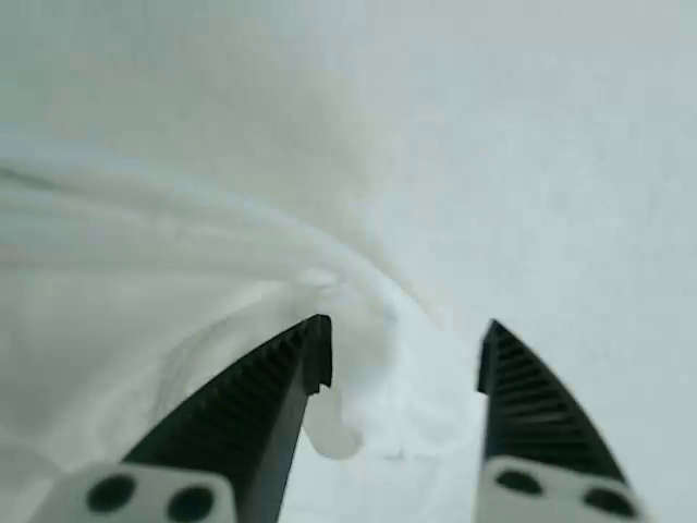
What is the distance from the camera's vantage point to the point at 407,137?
0.188 metres

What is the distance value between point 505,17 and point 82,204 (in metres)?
0.163

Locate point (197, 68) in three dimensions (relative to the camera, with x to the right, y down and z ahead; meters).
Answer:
(-0.058, -0.069, 0.176)

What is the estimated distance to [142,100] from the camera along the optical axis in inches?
6.86

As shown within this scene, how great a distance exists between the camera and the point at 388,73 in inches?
7.28

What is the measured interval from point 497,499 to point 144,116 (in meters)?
0.167

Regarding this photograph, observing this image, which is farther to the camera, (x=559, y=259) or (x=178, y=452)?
(x=559, y=259)

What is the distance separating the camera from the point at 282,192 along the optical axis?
0.183m

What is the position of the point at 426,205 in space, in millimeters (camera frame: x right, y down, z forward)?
(26, -22, 191)

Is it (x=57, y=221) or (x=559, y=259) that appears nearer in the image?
(x=57, y=221)

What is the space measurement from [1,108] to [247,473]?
0.165 metres

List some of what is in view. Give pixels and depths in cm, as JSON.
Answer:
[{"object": "white shirt", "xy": [359, 393], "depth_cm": 18.2}]

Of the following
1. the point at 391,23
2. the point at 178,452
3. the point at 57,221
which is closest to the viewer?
the point at 178,452

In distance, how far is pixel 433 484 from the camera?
0.201m

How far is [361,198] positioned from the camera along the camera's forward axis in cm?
18.7

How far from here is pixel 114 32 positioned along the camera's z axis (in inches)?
6.73

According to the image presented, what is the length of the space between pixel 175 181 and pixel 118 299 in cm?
4.3

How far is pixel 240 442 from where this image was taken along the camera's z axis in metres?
0.080
